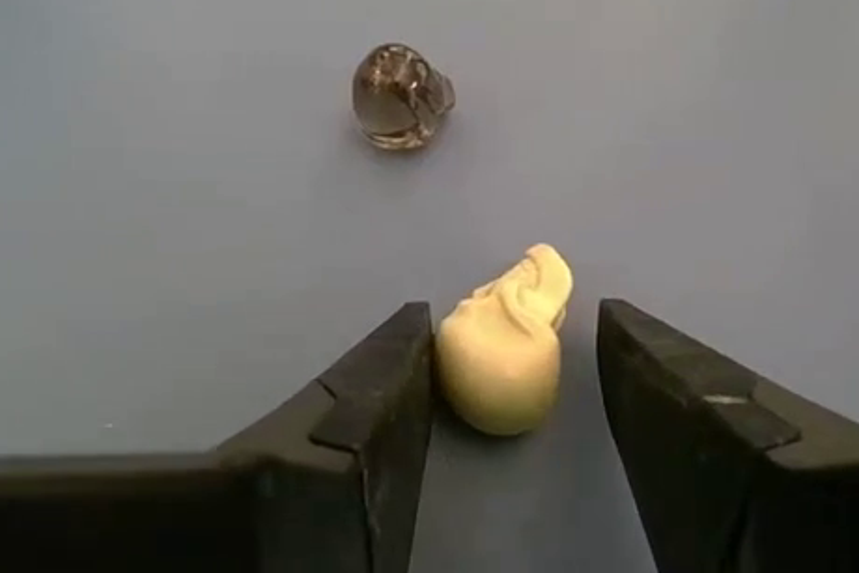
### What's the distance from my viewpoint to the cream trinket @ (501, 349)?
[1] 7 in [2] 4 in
2

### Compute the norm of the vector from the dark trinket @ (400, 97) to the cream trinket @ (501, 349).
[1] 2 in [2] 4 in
1

